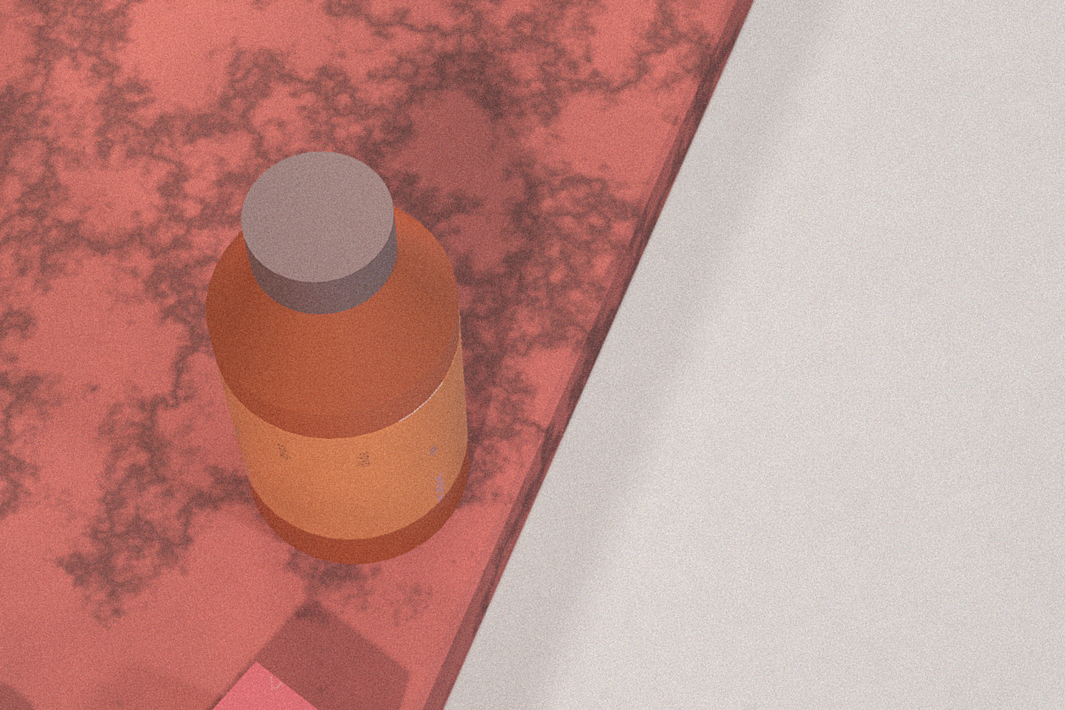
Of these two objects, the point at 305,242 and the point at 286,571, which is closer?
the point at 305,242

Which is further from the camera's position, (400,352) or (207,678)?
(207,678)

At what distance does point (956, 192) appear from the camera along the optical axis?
156.5 centimetres

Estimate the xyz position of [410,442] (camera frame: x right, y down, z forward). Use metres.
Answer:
(-0.026, 0.019, 0.505)

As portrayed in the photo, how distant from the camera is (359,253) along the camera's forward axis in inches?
18.06

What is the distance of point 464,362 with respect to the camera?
0.58 m

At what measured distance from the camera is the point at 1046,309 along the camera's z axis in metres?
1.52

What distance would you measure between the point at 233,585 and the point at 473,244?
0.352 ft

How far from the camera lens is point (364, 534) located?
0.54m

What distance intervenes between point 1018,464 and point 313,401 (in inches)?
41.46

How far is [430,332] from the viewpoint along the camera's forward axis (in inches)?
19.07

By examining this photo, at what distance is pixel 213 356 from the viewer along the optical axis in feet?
1.89

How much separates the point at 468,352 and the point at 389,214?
0.12 m

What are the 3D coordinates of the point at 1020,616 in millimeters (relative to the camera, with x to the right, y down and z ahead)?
(295, 158, 1425)

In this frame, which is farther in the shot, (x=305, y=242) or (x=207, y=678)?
(x=207, y=678)

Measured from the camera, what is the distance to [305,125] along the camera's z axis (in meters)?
0.61

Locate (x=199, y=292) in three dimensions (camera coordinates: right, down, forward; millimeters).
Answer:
(-83, -16, 586)

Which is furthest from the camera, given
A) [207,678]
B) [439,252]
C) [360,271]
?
[207,678]

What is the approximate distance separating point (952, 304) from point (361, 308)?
109.8 centimetres

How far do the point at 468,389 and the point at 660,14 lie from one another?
0.12 meters

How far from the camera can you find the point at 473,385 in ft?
1.88

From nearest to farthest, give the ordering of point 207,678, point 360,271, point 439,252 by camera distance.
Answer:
point 360,271, point 439,252, point 207,678

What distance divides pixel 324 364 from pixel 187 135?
5.99 inches
